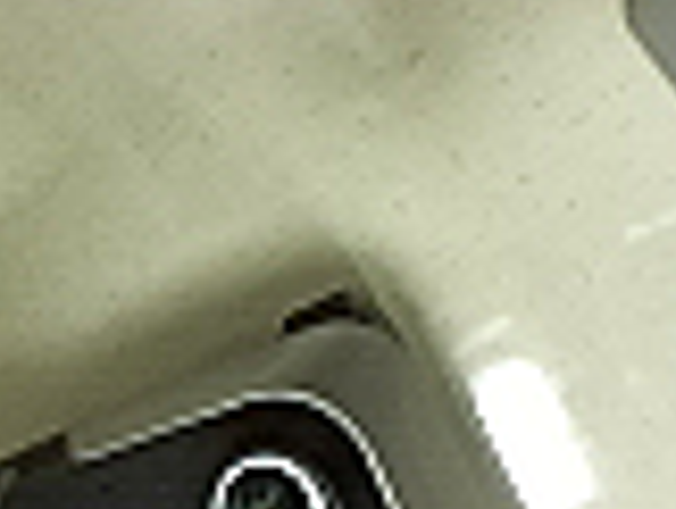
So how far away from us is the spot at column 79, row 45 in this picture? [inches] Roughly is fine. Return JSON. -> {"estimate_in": 26}
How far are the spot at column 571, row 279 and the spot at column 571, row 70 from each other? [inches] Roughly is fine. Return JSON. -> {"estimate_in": 6}
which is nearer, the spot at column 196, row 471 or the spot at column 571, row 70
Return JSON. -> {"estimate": "spot at column 196, row 471"}
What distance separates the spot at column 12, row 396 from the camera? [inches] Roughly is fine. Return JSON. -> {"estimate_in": 27}
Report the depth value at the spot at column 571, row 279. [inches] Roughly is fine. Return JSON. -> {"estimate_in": 23}
